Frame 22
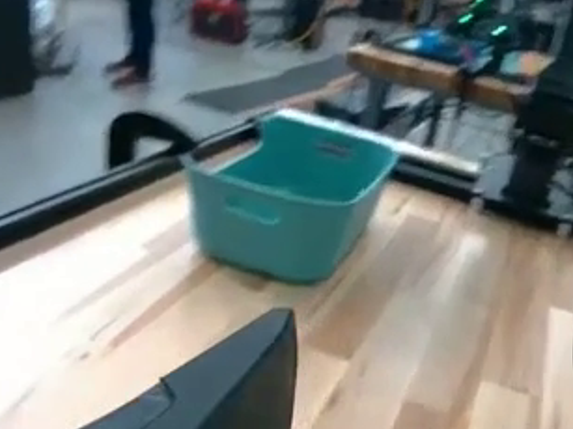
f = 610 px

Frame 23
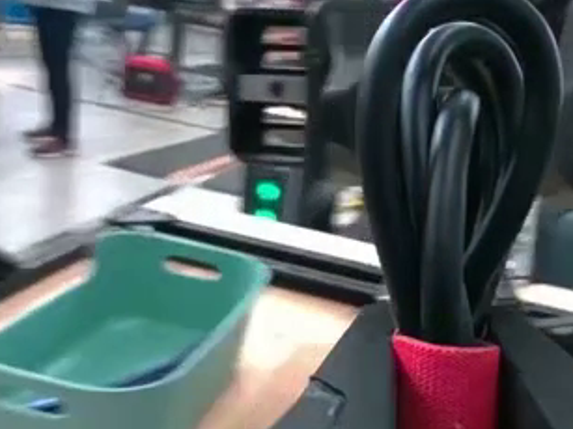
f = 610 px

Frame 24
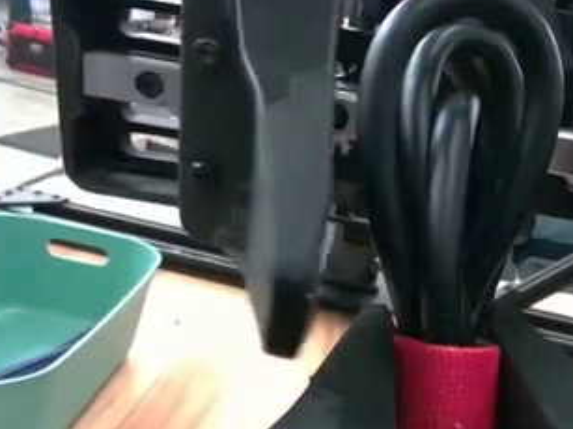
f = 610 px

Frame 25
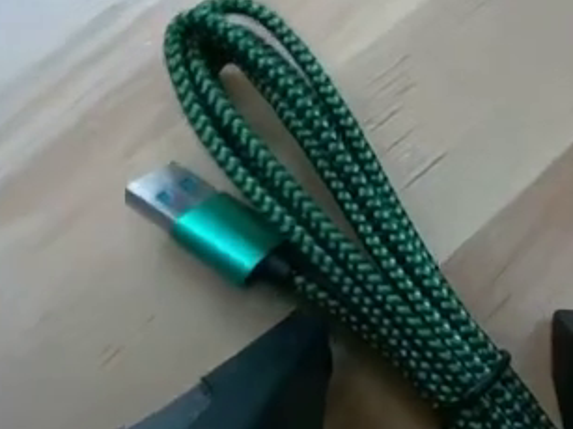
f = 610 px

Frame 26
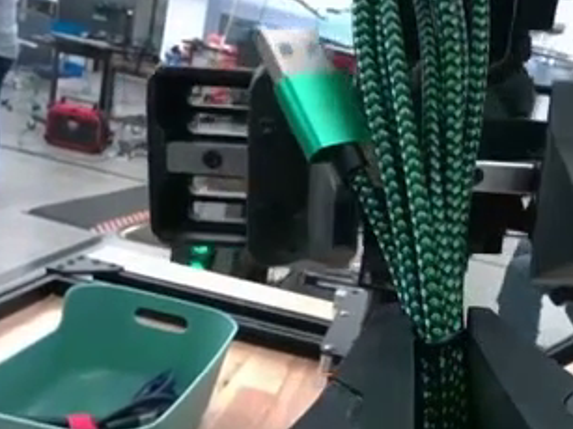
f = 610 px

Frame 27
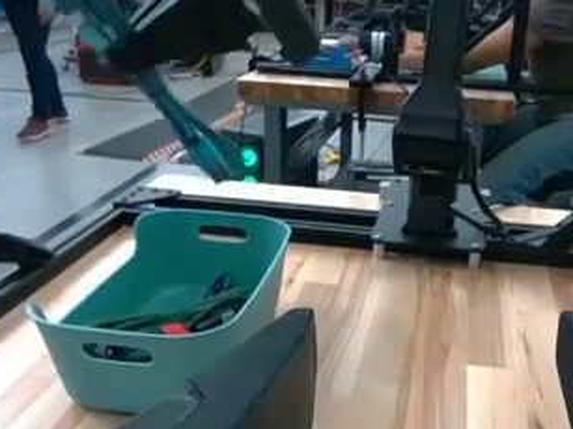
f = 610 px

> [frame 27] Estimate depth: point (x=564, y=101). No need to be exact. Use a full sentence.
Point (x=564, y=101) is at a depth of 1.4 metres.
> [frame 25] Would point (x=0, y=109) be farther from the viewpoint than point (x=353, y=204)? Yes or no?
Yes
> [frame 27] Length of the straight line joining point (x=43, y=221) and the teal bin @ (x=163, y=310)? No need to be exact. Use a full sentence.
As the crow flies, point (x=43, y=221) to the teal bin @ (x=163, y=310) is 2.5 metres.
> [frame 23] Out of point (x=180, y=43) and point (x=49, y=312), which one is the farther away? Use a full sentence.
Comparing point (x=49, y=312) and point (x=180, y=43), the more distant object is point (x=180, y=43).
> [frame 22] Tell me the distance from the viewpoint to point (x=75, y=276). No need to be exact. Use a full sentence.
Looking through the camera, point (x=75, y=276) is about 0.5 metres away.
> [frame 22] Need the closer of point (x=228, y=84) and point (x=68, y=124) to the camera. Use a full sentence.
In the comparison between point (x=228, y=84) and point (x=68, y=124), the closer to the camera is point (x=68, y=124).
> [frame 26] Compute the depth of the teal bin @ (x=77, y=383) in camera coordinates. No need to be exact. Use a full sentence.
The depth of the teal bin @ (x=77, y=383) is 0.5 metres.
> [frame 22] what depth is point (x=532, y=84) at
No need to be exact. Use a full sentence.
Point (x=532, y=84) is at a depth of 0.6 metres.
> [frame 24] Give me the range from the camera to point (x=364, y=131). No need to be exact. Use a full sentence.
Point (x=364, y=131) sits 0.1 metres from the camera.
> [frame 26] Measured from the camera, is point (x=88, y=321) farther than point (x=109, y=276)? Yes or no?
No
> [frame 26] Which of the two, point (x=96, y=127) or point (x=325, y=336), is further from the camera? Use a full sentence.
Of the pair point (x=96, y=127) and point (x=325, y=336), the one farther out is point (x=96, y=127).
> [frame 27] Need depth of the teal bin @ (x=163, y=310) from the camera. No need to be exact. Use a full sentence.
The estimated depth of the teal bin @ (x=163, y=310) from the camera is 0.6 metres.
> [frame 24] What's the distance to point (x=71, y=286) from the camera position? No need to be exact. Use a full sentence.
The camera's distance to point (x=71, y=286) comes out to 0.5 metres.
